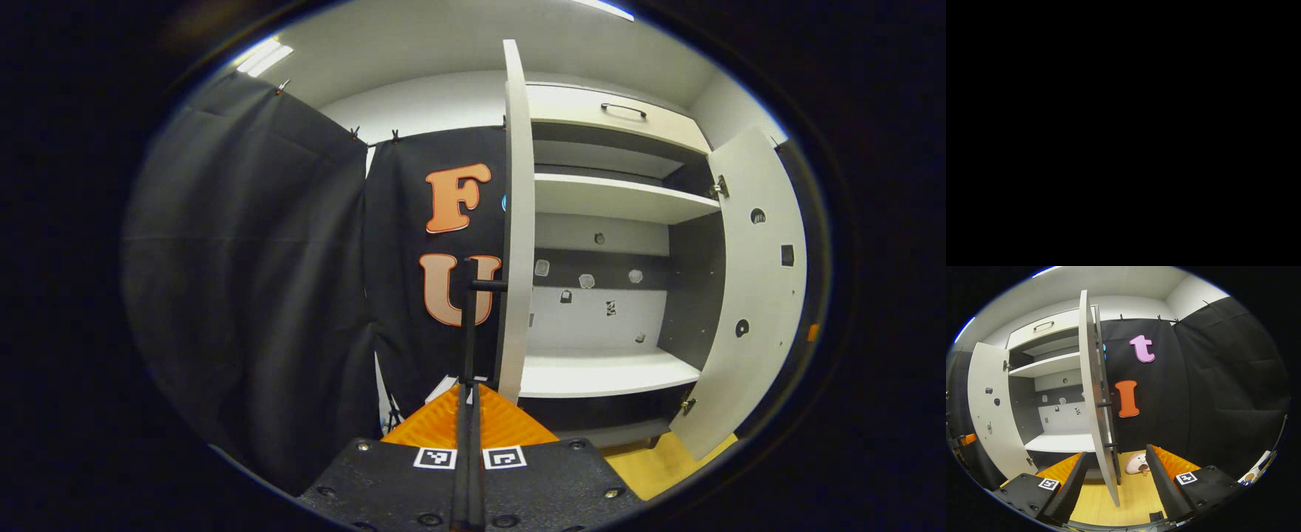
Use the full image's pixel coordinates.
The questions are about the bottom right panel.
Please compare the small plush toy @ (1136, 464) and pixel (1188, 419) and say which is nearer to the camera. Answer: The small plush toy @ (1136, 464).
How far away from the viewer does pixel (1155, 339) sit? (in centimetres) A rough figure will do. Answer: 97 centimetres.
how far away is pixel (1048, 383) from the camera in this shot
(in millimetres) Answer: 636 millimetres.
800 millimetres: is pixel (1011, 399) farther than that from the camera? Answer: No.
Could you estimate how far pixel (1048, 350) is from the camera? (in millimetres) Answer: 553 millimetres.
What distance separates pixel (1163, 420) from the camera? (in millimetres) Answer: 1034 millimetres.
